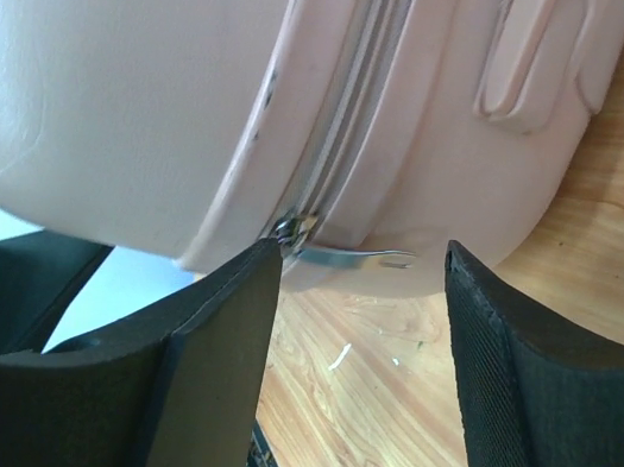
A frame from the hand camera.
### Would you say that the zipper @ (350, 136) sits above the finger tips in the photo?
Yes.

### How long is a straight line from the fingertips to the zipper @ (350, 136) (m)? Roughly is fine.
I'd put it at 0.03 m.

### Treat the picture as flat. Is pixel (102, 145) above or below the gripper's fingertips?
Pixel (102, 145) appears above the gripper's fingertips in the picture.

